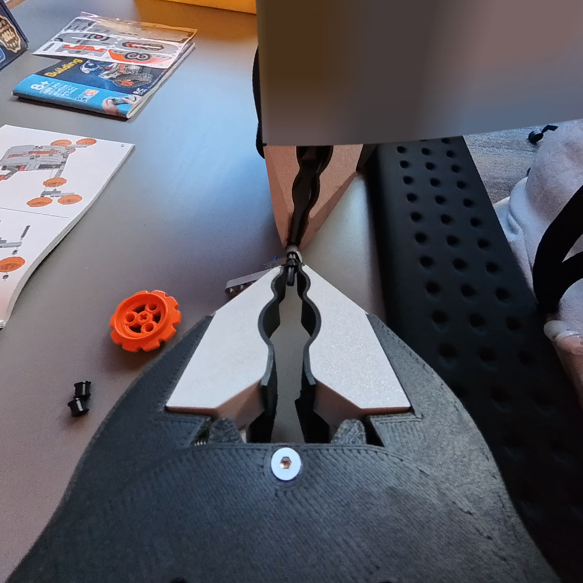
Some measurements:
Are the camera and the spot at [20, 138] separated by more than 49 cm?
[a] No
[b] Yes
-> [a]
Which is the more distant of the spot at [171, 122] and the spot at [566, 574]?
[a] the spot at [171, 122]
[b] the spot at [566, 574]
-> [a]
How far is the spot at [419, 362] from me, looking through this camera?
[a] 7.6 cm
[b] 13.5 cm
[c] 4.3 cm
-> [a]
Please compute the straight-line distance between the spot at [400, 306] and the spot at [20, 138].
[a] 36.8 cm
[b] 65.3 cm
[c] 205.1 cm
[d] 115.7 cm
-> [a]
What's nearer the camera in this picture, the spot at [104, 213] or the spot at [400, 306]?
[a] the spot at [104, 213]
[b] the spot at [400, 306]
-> [b]
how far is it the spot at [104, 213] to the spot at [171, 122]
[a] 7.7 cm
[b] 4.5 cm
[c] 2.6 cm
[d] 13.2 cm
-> [d]
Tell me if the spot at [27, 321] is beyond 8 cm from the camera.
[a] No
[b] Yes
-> [b]
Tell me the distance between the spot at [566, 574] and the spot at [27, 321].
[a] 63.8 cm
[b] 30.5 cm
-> [b]
